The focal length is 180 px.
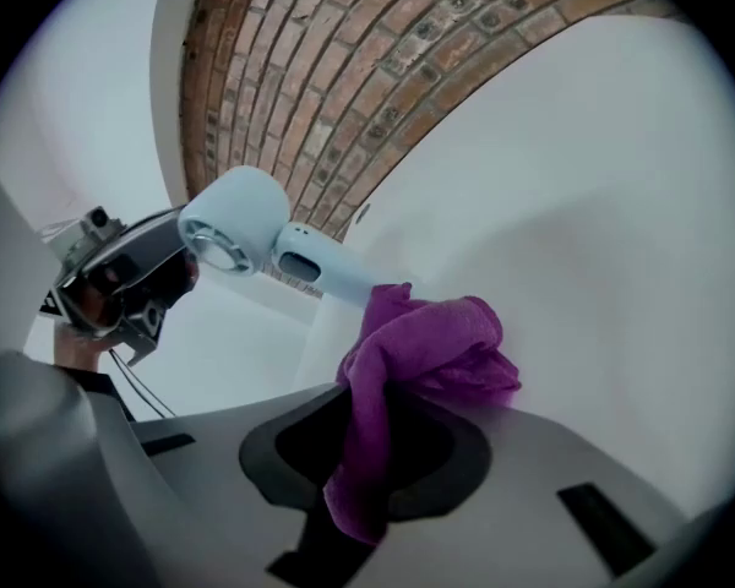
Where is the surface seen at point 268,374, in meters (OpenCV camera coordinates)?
(-0.645, 0.529, 1.075)

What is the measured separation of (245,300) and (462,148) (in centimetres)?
129.7

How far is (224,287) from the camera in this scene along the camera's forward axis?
101.9 cm

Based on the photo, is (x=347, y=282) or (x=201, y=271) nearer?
(x=347, y=282)

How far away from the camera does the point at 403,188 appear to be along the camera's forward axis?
12.41 inches

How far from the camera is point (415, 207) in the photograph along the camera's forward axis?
9.67 inches

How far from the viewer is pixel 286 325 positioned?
1.183m

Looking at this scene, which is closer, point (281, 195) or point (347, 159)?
point (281, 195)

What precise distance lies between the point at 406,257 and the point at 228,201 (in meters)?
0.184

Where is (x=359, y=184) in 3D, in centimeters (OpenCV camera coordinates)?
(-2.3, -32.0, 49.1)

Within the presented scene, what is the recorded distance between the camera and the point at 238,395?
0.948 meters

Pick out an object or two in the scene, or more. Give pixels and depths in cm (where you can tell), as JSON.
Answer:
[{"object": "crumpled purple cloth", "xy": [441, 342]}, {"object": "pale blue hand-held fan", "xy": [290, 254], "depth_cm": 11.4}]

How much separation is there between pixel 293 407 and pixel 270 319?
123.8 cm

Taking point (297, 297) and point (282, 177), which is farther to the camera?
point (297, 297)

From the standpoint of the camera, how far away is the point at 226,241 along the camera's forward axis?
3.60 inches

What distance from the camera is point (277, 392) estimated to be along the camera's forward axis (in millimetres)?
1078

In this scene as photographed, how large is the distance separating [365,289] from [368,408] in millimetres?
75

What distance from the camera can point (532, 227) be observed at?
9.6 cm
